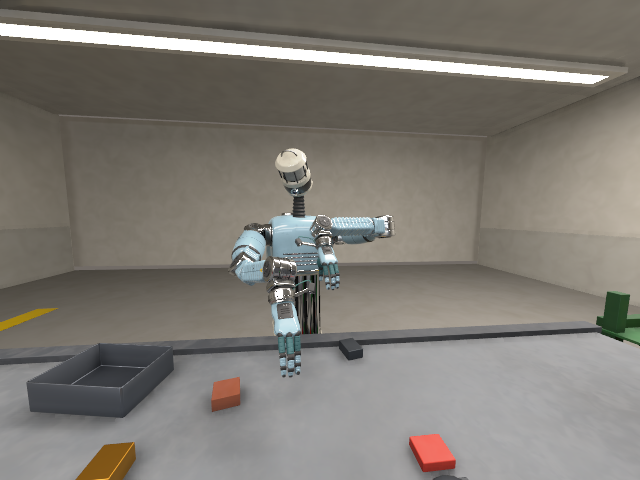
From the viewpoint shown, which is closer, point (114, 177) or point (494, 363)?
point (494, 363)

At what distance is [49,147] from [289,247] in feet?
22.445

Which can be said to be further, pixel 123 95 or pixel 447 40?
pixel 123 95

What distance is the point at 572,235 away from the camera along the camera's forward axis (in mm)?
4224

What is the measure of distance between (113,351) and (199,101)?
4.904m

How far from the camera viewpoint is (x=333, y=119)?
5.052 m

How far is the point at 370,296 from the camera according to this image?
375.9 cm

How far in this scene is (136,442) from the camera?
17.57 inches

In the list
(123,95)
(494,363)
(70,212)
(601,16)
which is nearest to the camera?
(494,363)

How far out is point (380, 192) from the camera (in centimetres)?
636.0

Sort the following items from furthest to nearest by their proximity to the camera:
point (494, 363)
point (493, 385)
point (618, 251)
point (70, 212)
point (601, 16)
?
point (70, 212), point (618, 251), point (601, 16), point (494, 363), point (493, 385)

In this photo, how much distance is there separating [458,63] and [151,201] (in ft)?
21.765

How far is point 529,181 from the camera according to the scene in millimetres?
5020

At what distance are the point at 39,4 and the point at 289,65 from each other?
2540 millimetres

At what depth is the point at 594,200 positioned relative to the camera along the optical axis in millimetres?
3937

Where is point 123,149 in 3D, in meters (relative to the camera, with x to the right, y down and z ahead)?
(-4.666, -2.149, 5.561)

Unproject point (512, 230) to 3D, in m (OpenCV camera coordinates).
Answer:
(4.424, -0.218, 5.382)

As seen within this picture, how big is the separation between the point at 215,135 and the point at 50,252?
13.749 feet

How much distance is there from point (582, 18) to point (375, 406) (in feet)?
13.791

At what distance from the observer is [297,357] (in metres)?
0.483

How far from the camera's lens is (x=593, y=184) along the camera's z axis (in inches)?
155.48

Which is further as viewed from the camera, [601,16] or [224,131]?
[224,131]

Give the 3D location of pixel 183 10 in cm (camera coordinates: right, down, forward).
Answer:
(-139.0, -233.7, 238.5)
